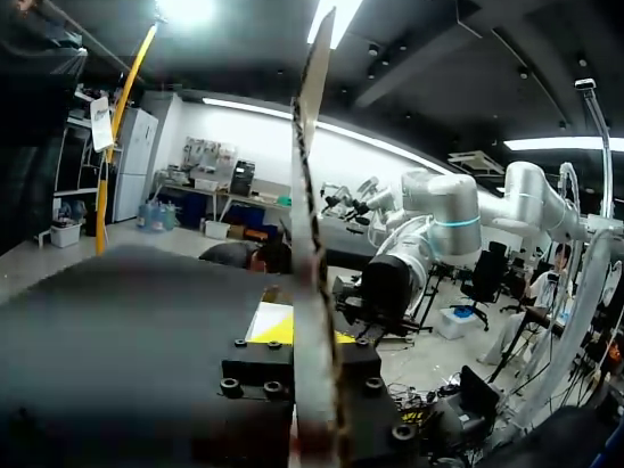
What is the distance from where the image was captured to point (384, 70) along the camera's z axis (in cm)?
273.7

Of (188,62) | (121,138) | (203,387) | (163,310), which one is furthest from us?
(188,62)

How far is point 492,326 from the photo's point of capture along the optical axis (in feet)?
8.212

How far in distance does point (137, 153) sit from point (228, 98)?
2080 mm

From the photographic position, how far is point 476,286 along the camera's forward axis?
2603 millimetres

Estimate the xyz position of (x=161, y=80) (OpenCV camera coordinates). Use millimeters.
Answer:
(-3160, -3272, 3570)

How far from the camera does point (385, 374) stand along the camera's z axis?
142.4cm

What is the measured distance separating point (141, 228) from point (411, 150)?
5529 millimetres

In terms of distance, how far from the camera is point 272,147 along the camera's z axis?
463.1 cm

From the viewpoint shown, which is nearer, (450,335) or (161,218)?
(450,335)

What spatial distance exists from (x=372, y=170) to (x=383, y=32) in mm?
3127

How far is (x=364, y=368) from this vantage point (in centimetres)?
7.4

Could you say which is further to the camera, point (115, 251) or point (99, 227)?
point (99, 227)

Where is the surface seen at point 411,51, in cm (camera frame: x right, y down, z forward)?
(120.5, -214.2, 205.6)

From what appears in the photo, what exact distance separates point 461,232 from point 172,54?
4.835m

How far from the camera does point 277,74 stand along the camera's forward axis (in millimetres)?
3737

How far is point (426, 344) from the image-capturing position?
1.903 meters

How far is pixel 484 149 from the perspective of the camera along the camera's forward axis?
4.300 m

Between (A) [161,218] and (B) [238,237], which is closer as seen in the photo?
(A) [161,218]

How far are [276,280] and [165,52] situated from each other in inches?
182.30

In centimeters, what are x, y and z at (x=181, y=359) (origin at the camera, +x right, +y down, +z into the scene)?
(-18.3, 17.9, 27.1)

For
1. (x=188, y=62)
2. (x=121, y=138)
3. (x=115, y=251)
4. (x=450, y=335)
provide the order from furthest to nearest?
(x=188, y=62)
(x=121, y=138)
(x=450, y=335)
(x=115, y=251)

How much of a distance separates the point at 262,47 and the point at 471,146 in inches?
190.51
